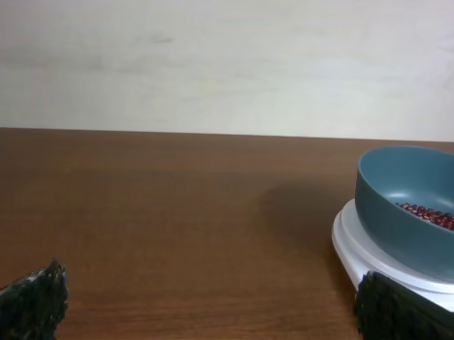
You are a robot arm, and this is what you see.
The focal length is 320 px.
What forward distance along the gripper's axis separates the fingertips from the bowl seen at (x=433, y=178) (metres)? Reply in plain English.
Still 0.255 meters.
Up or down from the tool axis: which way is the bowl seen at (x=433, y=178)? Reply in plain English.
Move the gripper down.
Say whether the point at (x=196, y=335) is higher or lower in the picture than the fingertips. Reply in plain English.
The point at (x=196, y=335) is lower in the picture.
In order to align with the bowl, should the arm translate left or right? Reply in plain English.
It's right for the bowl.
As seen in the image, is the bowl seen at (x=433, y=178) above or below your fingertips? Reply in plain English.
In the image, the bowl seen at (x=433, y=178) is above the fingertips.
